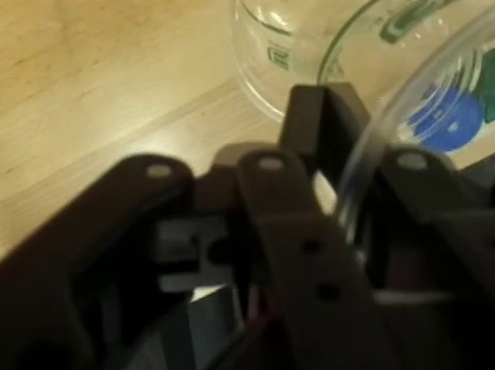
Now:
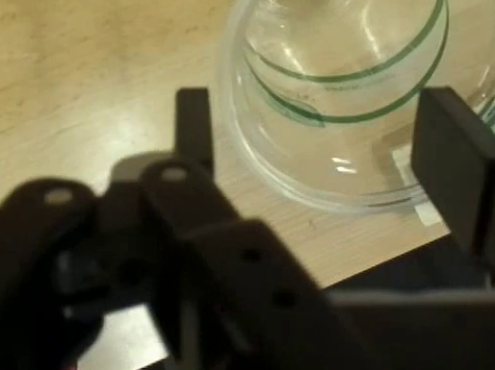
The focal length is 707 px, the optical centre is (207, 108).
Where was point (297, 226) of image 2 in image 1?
hidden
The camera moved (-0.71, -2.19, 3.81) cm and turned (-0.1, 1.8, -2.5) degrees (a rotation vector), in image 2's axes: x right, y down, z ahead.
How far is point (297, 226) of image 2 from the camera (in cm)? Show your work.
Same point in image 1: hidden, so can't triangulate
Depth ~ 36.2 cm
